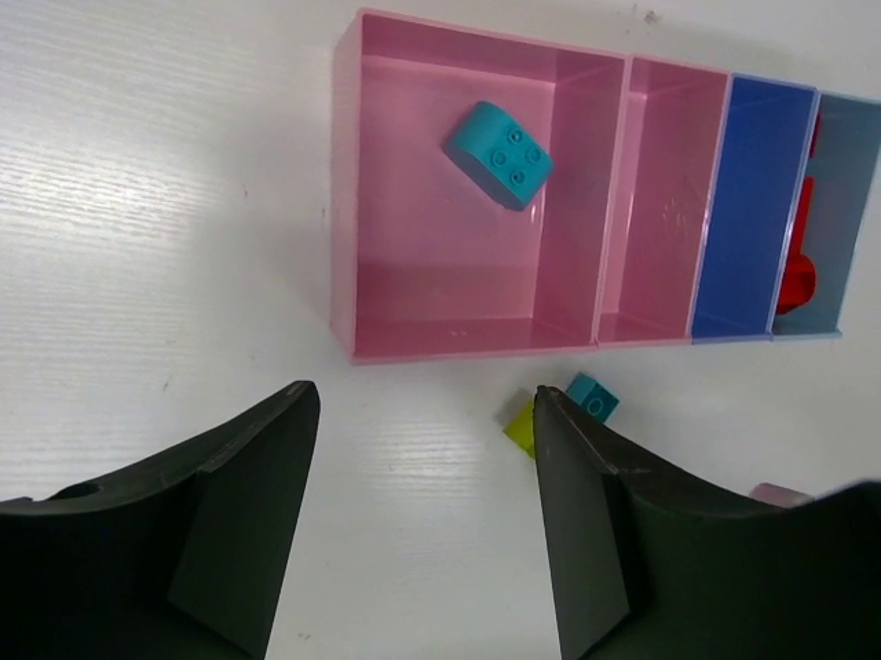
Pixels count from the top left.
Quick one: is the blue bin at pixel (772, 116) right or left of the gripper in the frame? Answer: right
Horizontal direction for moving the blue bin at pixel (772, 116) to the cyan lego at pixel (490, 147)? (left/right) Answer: left
